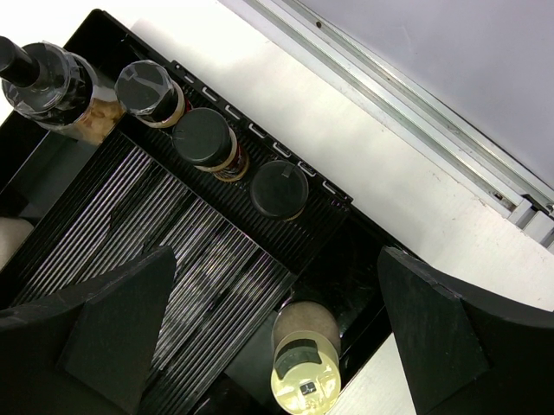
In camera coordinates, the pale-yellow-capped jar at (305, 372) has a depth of 221 mm.
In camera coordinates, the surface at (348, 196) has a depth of 286 mm.
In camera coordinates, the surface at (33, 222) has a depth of 356 mm.
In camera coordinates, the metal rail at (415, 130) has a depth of 351 mm.
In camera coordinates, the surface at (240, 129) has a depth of 309 mm.
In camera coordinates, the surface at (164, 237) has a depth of 340 mm.
